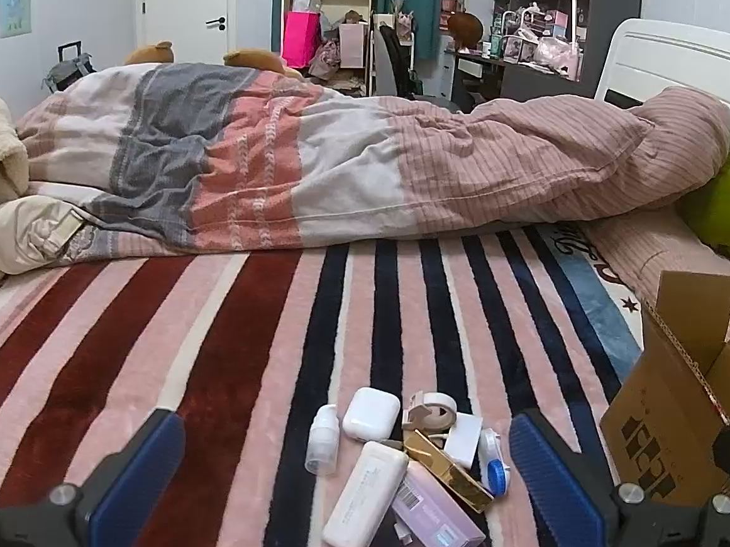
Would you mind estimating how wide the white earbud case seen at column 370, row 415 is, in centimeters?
4.5
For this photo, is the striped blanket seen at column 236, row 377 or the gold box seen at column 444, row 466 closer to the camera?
gold box
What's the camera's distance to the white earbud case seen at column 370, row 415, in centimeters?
32.3
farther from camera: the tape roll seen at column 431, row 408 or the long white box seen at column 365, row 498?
tape roll
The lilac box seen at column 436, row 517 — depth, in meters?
0.226
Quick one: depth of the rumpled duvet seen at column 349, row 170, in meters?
0.533
